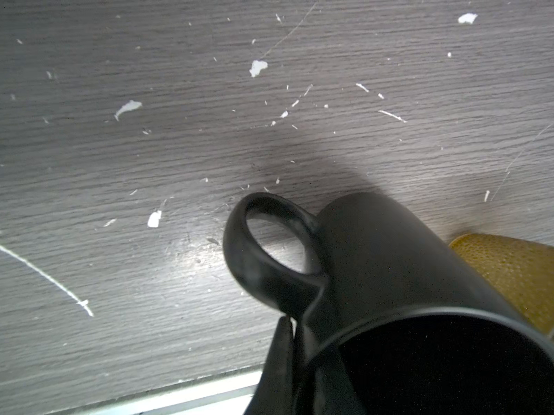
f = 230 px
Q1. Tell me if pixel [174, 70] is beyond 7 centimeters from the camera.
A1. Yes

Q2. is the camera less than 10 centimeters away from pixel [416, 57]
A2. No

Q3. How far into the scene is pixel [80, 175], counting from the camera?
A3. Roughly 13.8 centimeters

